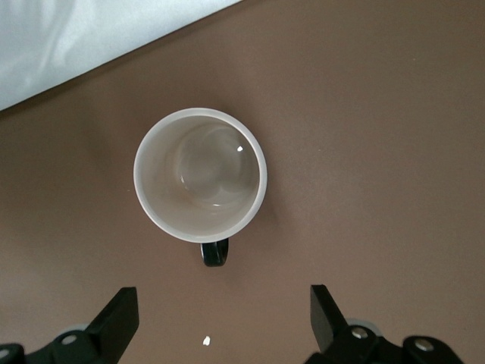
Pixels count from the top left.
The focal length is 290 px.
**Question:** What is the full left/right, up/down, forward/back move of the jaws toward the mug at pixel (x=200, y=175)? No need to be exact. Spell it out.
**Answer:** Left by three centimetres, up by five centimetres, forward by fourteen centimetres.

